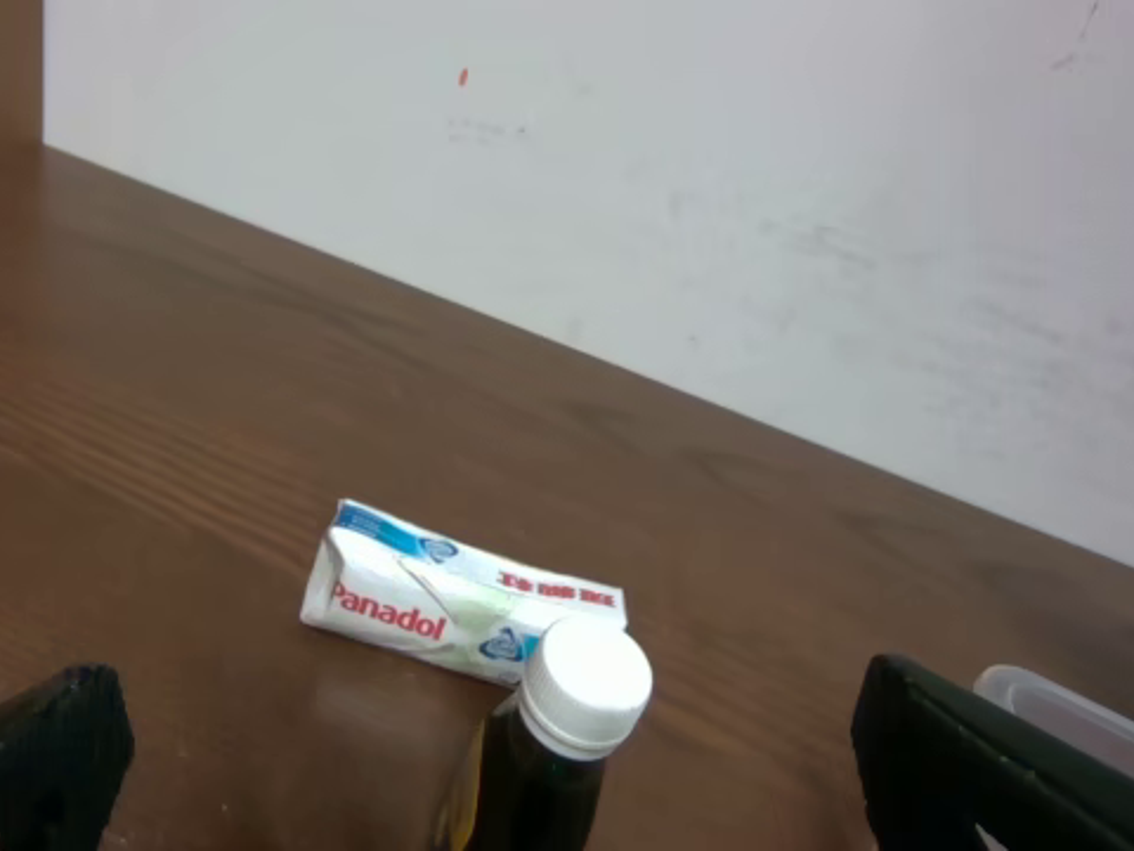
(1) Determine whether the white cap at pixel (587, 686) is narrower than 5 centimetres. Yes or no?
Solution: Yes.
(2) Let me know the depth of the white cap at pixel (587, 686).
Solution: Looks like 18.2 centimetres.
